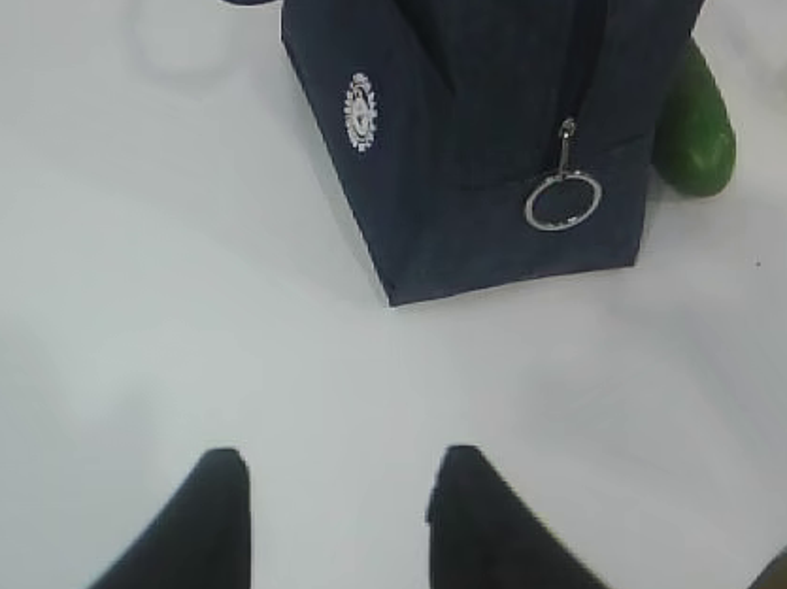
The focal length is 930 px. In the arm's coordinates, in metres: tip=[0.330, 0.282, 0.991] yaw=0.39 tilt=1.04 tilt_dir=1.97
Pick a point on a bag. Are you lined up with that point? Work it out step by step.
Bag: at (474, 34)
Where the gripper would land if it went straight down: below the image
Offset right in the image ≈ 0.048 m
Offset up in the image ≈ 0.220 m
Image right, in the arm's axes = (cos(yaw), sin(yaw)) = (cos(0.39), sin(0.39)) = (0.925, 0.380)
Image up, in the arm's axes = (-sin(yaw), cos(yaw)) = (-0.380, 0.925)
Move = offset right * image right + offset up * image up = 0.048 * (0.925, 0.380) + 0.220 * (-0.380, 0.925) = (-0.039, 0.222) m
Target = tip + move = (0.330, 0.282) + (-0.039, 0.222) = (0.291, 0.504) m
Length of the move = sqrt((-0.039)^2 + 0.222^2) = 0.225 m
Lined up (within 0.02 m)? 0.225 >= 0.02, so no
